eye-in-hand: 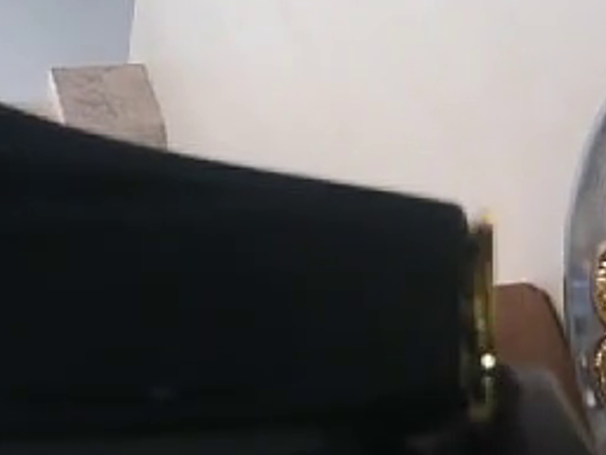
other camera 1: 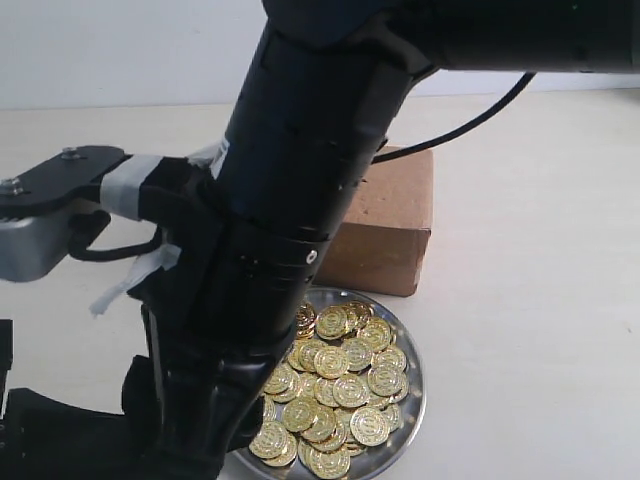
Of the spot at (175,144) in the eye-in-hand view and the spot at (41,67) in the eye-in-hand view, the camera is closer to the spot at (175,144) in the eye-in-hand view.
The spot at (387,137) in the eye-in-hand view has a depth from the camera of 0.590 meters.
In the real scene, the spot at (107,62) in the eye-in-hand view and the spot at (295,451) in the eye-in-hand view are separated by 1.154 meters, point to point.
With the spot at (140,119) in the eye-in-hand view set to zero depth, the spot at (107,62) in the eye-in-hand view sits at 0.184 meters.
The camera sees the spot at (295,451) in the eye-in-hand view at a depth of 0.093 meters.
